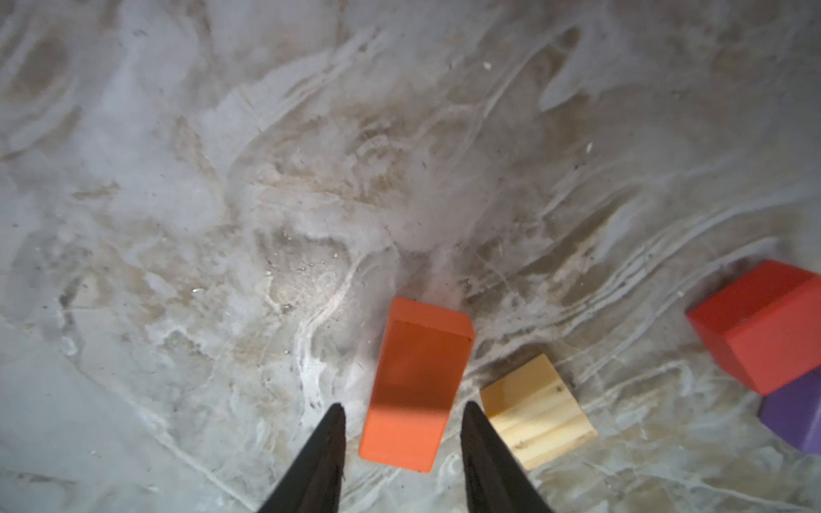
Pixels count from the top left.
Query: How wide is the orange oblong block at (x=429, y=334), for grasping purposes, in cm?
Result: 2.8 centimetres
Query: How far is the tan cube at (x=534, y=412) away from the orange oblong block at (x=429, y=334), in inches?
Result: 1.9 inches
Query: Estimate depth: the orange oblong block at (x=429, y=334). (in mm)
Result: 95 millimetres
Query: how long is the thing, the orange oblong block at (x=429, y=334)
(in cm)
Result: 6.1 centimetres
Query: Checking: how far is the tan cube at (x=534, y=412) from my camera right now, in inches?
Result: 4.1 inches
